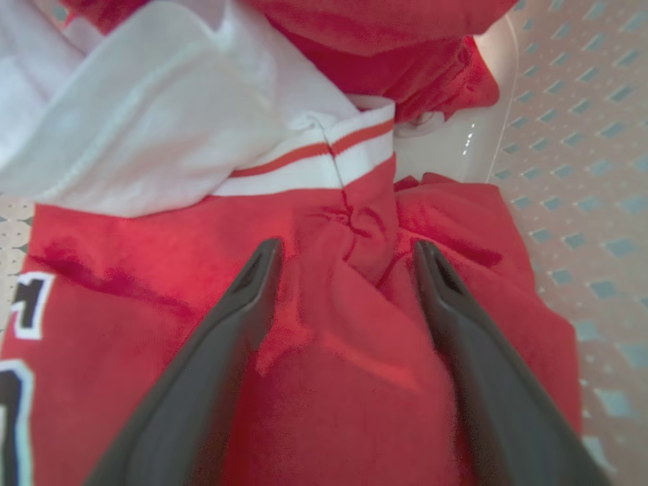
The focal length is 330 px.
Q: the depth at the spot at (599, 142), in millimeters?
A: 117 millimeters, roughly.
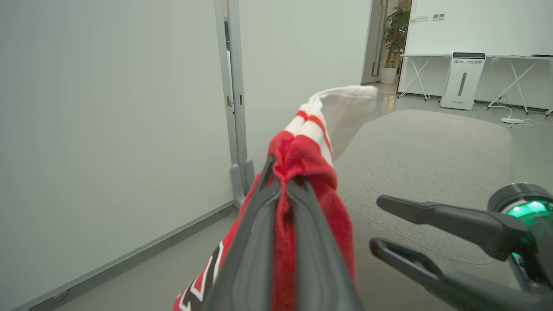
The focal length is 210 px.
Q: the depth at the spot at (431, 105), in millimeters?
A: 3021 millimeters, roughly.
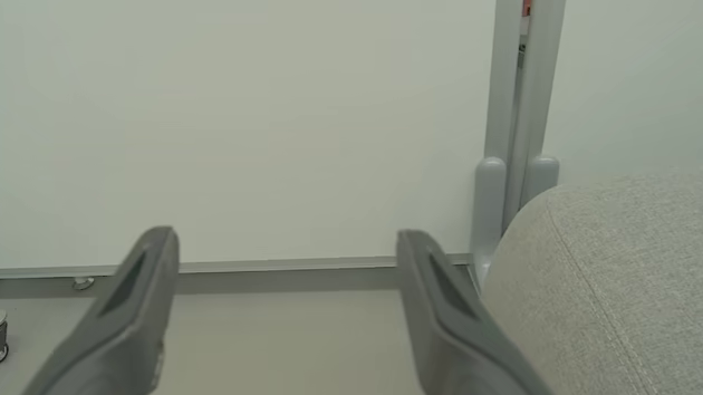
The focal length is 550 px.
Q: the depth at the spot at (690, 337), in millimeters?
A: 330 millimeters, roughly.
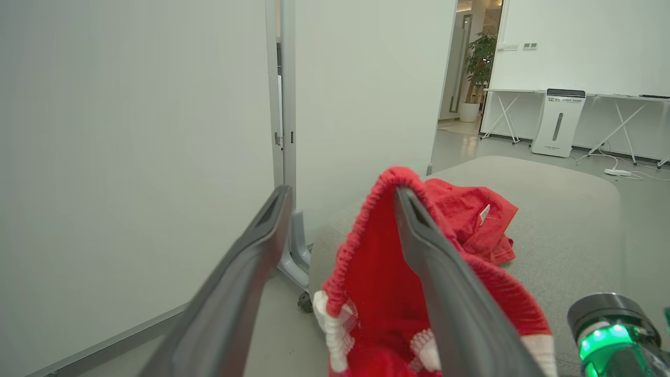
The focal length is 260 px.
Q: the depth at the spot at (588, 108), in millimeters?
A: 2764 millimeters, roughly.
